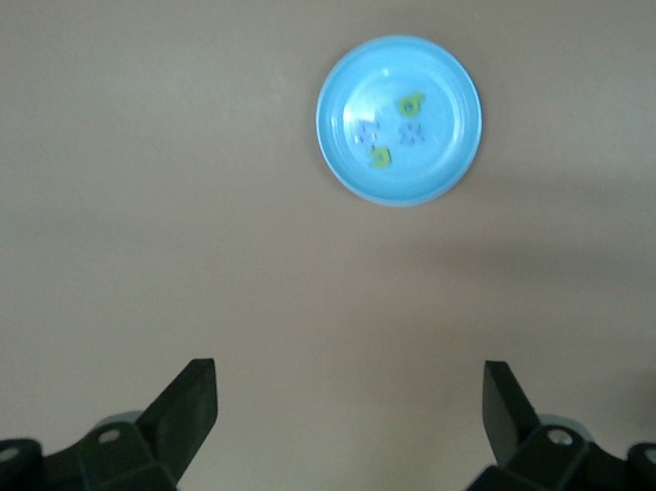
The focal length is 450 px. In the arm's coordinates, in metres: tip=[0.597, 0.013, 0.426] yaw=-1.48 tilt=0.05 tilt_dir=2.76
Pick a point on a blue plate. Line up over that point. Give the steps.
Blue plate: pixel (399, 105)
Spot straight below the gripper: (377, 220)
Gap right in the picture ≈ 0.031 m
Gap up in the picture ≈ 0.144 m
Picture right, in the arm's axes = (cos(yaw), sin(yaw)) = (cos(-1.48), sin(-1.48)) = (0.091, -0.996)
Picture up, in the arm's axes = (-sin(yaw), cos(yaw)) = (0.996, 0.091)
Move = gap right * picture right + gap up * picture up = 0.031 * (0.091, -0.996) + 0.144 * (0.996, 0.091) = (0.146, -0.018) m
Goal = tip + move = (0.597, 0.013) + (0.146, -0.018) = (0.743, -0.005) m
Distance to move = sqrt(0.146^2 + (-0.018)^2) = 0.147 m
Lined up to begin with (within 0.02 m)? 0.147 >= 0.02, so no
